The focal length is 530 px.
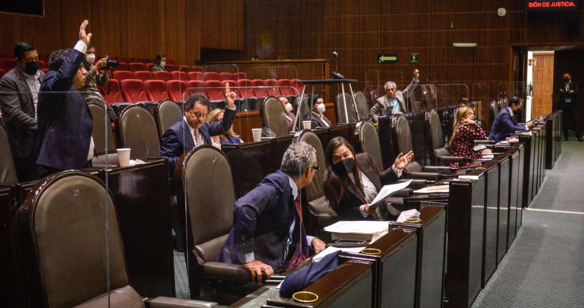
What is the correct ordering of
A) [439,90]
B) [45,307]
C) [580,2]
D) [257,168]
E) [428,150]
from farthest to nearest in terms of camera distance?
[580,2] > [439,90] > [428,150] > [257,168] > [45,307]

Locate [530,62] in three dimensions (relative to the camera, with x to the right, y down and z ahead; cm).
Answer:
(593, -227, 1330)

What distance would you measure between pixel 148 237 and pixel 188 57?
360 inches

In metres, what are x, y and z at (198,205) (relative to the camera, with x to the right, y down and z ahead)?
(-0.35, 0.19, 2.01)

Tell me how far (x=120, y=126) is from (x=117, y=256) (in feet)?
5.74

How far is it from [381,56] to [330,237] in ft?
33.2

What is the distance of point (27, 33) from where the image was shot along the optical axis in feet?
24.5

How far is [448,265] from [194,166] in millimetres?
1313

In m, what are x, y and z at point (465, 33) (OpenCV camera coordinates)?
(3.70, -2.56, 11.38)

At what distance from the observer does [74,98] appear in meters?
1.38

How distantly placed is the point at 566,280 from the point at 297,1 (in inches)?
398

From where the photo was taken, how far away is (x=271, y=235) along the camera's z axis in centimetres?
199

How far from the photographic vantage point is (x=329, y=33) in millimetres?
12164

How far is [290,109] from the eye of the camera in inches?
141

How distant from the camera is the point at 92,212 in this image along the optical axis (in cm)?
147

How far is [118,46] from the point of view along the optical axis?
9023 mm

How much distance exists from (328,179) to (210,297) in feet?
3.42

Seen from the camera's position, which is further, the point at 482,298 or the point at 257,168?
the point at 482,298

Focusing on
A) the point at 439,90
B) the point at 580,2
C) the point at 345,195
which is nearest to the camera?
the point at 345,195

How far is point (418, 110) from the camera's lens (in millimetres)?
7117

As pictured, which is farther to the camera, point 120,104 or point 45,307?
point 120,104

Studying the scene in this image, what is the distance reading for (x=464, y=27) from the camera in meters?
11.4

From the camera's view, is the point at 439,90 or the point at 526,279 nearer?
the point at 526,279
